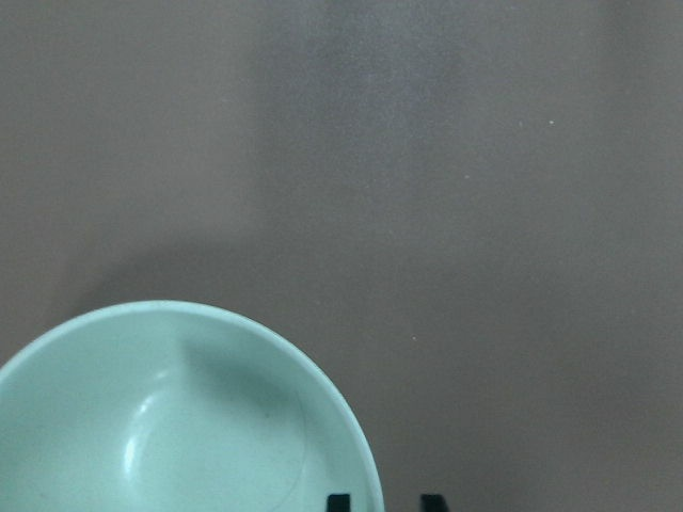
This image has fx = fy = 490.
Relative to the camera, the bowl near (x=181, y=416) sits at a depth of 19.5 cm.
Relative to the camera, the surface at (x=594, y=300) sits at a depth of 20.2 cm.
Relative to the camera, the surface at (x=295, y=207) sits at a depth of 20.9 cm.
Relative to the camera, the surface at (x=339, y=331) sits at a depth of 20.3 cm.
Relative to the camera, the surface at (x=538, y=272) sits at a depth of 20.4 cm.
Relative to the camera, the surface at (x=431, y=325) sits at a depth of 20.2 cm.
